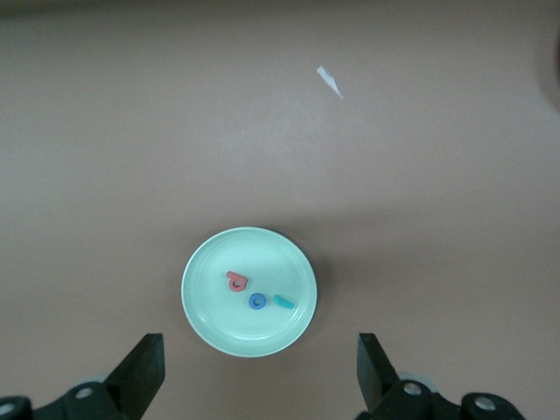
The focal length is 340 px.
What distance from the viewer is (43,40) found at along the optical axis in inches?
18.97

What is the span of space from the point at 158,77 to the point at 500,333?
25.23 inches

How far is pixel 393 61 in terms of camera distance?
0.473 m

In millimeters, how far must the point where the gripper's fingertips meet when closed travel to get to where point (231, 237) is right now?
343

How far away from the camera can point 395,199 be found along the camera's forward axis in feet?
1.630

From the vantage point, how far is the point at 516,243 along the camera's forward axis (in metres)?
0.500

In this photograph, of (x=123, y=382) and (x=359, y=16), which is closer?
(x=123, y=382)

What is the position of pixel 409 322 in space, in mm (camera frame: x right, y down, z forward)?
(196, 167, 519)

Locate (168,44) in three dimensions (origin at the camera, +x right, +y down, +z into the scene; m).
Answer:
(-0.162, -0.241, 0.478)

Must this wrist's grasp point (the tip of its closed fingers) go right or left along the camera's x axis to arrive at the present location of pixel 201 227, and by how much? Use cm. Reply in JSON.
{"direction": "left", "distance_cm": 11.1}

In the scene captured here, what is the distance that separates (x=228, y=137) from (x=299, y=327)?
0.298m

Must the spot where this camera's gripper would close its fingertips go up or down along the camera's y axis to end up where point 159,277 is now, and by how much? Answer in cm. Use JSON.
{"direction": "down", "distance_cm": 3.6}

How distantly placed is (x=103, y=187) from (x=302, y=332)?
0.365 m

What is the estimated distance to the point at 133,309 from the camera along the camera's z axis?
20.80 inches

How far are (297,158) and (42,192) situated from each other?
388 mm

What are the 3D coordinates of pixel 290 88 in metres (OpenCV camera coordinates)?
(0.010, -0.178, 0.481)

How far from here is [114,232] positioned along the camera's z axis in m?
0.514

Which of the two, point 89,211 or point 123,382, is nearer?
point 123,382

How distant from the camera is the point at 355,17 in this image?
18.37 inches

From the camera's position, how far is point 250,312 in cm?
51.9

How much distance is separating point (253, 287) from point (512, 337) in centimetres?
40.6

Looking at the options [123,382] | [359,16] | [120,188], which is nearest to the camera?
[123,382]

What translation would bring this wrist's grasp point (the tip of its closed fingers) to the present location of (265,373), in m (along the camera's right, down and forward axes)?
(-0.017, 0.191, 0.372)

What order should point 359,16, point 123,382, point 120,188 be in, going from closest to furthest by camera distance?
point 123,382
point 359,16
point 120,188

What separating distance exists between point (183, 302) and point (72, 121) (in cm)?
31.3

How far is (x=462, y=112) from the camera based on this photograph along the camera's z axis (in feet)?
1.570

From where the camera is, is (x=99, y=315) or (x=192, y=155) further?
(x=99, y=315)
